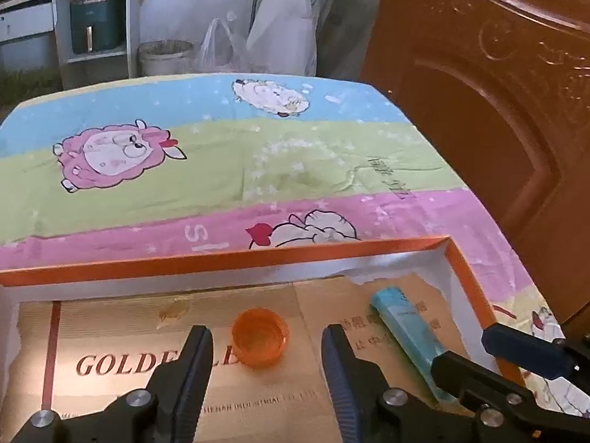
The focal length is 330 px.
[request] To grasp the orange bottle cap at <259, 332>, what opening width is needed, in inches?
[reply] 1.2 inches
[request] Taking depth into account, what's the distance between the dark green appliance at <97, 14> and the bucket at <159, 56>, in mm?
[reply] 374 millimetres
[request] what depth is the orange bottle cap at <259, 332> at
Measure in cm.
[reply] 17.3 centimetres
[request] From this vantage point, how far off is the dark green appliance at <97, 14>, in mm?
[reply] 1020 millimetres
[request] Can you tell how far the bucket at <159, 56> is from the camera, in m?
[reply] 1.284 metres
